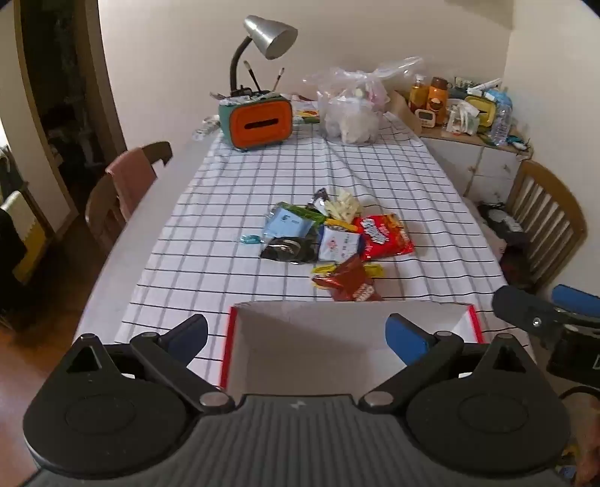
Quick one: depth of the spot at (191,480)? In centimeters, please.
About 3.4 centimeters.
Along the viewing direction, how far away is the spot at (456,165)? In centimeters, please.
It's about 91.0 centimeters away.
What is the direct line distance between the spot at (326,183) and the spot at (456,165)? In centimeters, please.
Approximately 62.6 centimeters.
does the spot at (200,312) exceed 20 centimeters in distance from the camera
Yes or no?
yes
